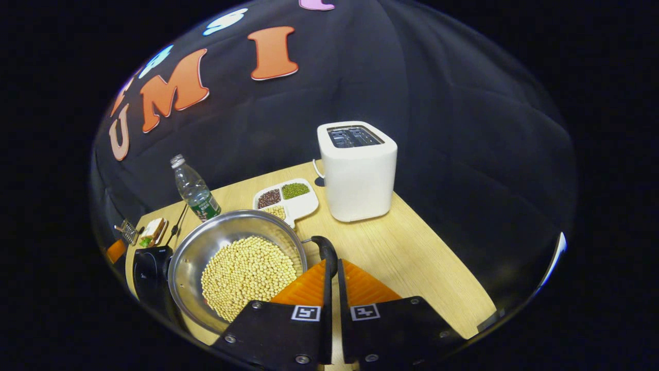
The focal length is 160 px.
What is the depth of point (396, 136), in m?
0.635
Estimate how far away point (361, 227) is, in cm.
29.6
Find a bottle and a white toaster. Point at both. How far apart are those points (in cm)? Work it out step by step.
Bottle: pixel (191, 184), depth: about 22.7 cm
White toaster: pixel (358, 148), depth: about 23.1 cm
Offset in the image plane: about 30.7 cm
Depth offset = 23.1 - 22.7 = 0.4 cm
Distance = sqrt(offset in the image plane^2 + depth offset^2) = sqrt(30.7^2 + 0.4^2) = 30.7 cm
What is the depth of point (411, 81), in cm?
45.9
